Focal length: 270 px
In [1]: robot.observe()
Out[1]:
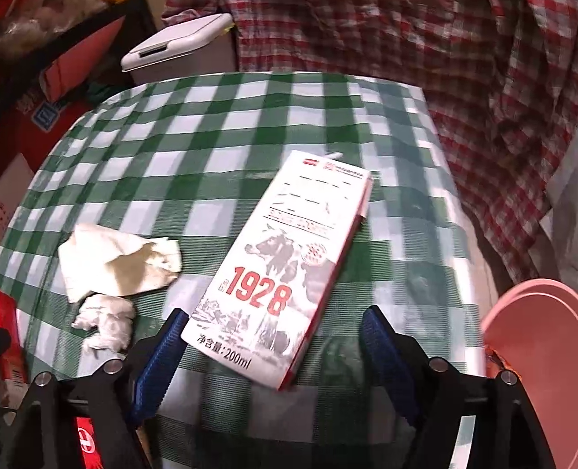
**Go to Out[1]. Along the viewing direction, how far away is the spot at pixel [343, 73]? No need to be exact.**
It's roughly 0.54 metres from the lens.

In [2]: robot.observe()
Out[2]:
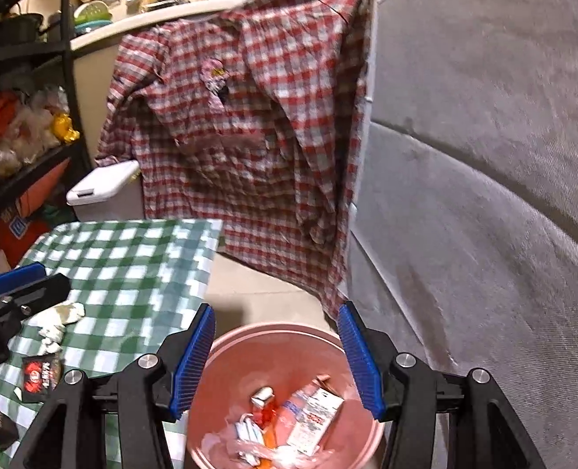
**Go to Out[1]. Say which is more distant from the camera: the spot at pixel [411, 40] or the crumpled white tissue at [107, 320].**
The spot at pixel [411, 40], by depth.

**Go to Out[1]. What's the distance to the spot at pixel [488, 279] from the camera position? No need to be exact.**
I'd say 0.45 metres.

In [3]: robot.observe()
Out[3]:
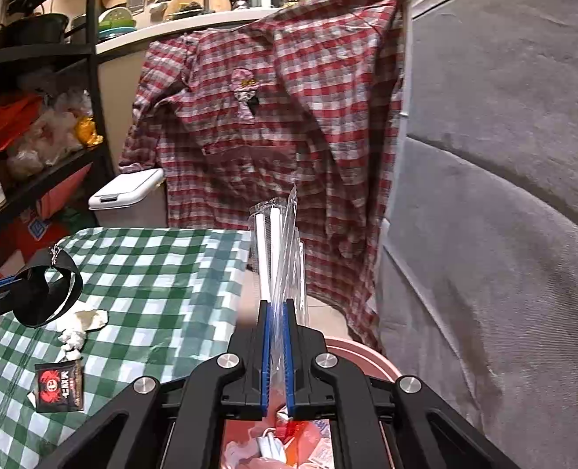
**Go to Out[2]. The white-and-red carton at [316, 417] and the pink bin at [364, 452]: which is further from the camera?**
Looks like the white-and-red carton.

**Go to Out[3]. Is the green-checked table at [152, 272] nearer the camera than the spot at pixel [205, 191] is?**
Yes.

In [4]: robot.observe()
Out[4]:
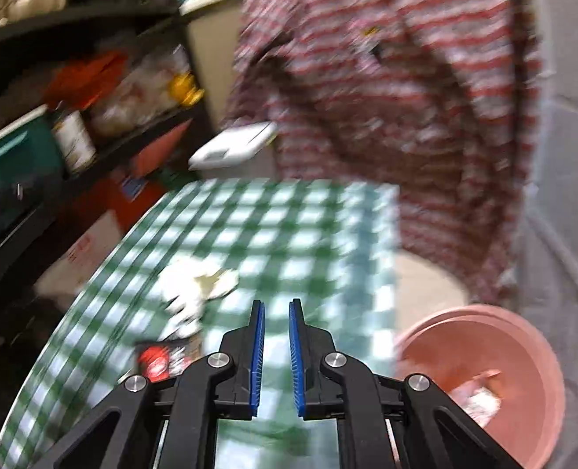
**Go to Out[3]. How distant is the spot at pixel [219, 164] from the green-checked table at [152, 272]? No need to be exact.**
That's roughly 0.42 metres.

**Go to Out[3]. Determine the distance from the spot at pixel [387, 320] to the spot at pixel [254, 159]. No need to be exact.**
Roughly 0.51 metres.

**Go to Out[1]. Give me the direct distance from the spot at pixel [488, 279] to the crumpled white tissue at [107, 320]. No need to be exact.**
That's roughly 0.62 metres.

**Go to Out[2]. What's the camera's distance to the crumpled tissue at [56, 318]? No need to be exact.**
The depth is 0.29 metres.

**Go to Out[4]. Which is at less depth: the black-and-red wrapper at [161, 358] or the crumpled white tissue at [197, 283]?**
The black-and-red wrapper is closer to the camera.

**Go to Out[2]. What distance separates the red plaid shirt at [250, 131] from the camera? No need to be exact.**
It's roughly 0.61 metres from the lens.

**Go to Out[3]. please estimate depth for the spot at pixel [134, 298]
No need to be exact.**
Estimated at 0.37 metres.

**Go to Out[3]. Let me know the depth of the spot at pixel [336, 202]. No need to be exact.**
Approximately 0.54 metres.

